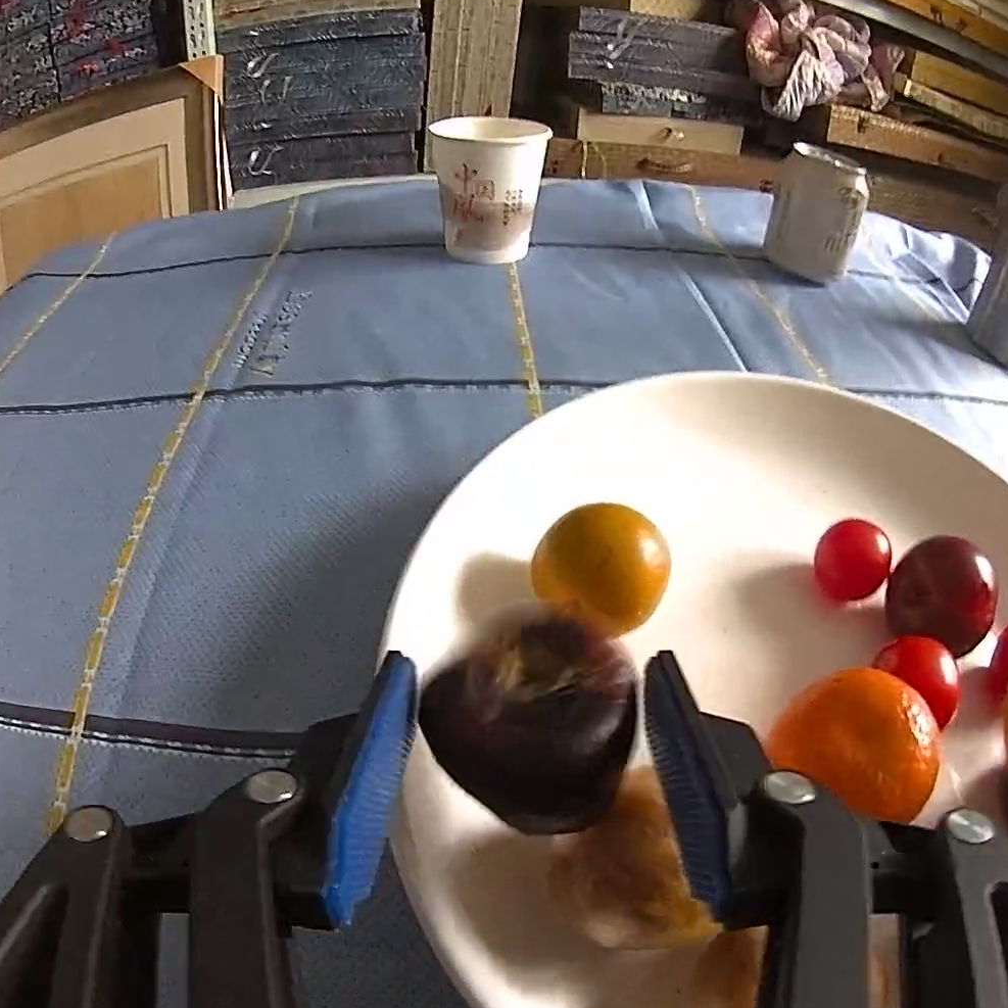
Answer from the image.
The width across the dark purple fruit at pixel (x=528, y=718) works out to 3.8 cm.
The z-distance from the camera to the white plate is 22.3 cm.
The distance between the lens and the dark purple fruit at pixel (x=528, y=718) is 10.4 cm.
